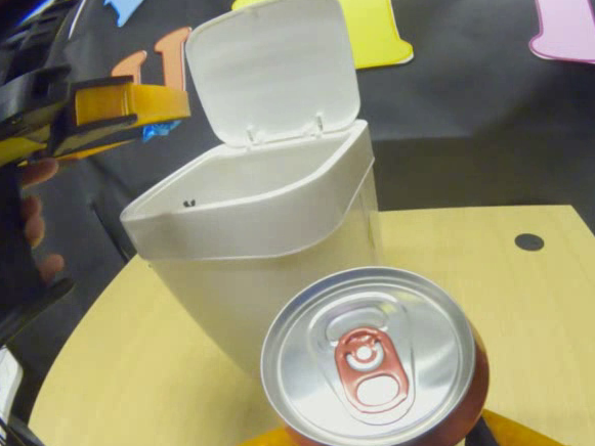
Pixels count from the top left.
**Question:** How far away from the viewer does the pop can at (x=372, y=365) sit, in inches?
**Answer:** 3.2 inches from the camera.

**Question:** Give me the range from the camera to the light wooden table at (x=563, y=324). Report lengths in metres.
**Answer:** That's 0.299 metres.

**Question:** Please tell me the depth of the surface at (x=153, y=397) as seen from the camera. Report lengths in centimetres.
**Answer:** It's about 41.1 centimetres away.

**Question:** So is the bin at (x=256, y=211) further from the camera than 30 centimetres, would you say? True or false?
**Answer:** false

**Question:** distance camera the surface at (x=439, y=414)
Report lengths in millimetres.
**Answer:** Somewhere near 64 millimetres.

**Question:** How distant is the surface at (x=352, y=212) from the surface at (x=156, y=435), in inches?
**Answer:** Just about 17.3 inches.

